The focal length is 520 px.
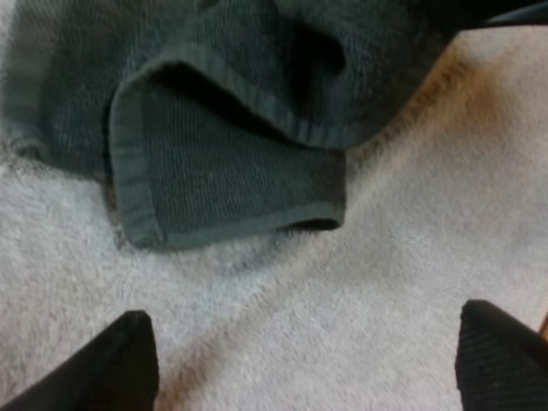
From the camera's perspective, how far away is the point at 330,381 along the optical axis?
0.811 feet

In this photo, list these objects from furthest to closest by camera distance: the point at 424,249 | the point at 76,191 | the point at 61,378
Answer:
the point at 424,249
the point at 76,191
the point at 61,378

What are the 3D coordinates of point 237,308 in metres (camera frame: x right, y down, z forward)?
(-0.021, 0.043, 0.239)

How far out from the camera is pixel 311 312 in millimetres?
254

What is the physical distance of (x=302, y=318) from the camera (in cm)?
25.1

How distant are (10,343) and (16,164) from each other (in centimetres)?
7.4

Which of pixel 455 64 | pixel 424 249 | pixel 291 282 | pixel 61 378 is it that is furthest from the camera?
pixel 455 64

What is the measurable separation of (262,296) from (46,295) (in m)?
0.09

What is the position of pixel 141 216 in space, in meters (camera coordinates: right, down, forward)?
(-0.058, 0.001, 0.214)

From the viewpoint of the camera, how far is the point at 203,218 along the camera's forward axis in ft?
0.71

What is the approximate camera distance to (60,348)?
20.3cm

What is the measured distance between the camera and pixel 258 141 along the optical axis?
0.22 m

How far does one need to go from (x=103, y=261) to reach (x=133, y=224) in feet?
0.07

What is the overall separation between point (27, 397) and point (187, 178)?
0.15 meters

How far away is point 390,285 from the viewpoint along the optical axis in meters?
0.28

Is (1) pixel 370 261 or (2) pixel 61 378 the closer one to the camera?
(2) pixel 61 378

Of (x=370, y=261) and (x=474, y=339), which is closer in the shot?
(x=474, y=339)

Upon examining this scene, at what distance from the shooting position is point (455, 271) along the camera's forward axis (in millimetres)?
303

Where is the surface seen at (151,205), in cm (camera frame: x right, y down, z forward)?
(-5.4, -0.4, 21.3)

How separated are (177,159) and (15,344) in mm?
93

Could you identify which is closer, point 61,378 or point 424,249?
point 61,378

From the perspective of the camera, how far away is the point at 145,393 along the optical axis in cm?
9.5

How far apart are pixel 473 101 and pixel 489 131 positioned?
0.91 inches
